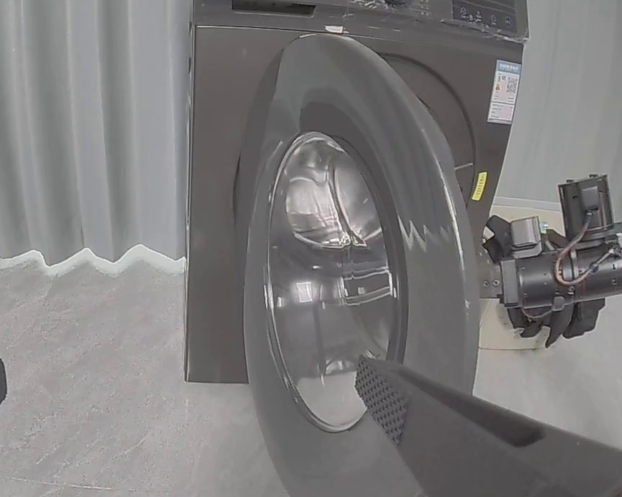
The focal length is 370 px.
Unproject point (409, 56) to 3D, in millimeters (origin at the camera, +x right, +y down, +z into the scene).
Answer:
(171, -289, 560)

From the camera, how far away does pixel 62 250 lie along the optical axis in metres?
1.030

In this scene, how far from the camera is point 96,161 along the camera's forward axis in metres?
0.934

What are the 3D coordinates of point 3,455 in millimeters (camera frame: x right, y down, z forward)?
(-520, 428, 508)

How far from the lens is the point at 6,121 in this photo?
0.785 metres

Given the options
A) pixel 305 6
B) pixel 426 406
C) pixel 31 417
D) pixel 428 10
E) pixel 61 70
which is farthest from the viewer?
pixel 61 70

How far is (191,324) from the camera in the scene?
69.8 centimetres

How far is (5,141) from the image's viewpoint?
0.805 m

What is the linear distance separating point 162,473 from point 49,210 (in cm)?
81.4

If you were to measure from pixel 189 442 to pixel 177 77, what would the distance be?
88.0 cm

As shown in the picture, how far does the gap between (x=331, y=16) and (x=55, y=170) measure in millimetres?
893

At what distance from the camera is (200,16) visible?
1.431 ft

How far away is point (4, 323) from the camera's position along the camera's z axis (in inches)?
30.09

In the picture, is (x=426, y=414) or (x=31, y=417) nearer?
(x=426, y=414)

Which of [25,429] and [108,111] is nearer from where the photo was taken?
[25,429]

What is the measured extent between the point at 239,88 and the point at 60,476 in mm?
733

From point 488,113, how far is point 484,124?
22 mm

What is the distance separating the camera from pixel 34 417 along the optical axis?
598 millimetres

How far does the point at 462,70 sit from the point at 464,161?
16.6 cm

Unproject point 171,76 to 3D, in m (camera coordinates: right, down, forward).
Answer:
(-0.355, -0.462, 0.887)

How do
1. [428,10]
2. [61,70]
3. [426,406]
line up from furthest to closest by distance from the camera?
[61,70], [428,10], [426,406]

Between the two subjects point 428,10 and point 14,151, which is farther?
point 14,151

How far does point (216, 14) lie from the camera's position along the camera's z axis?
44.1 cm
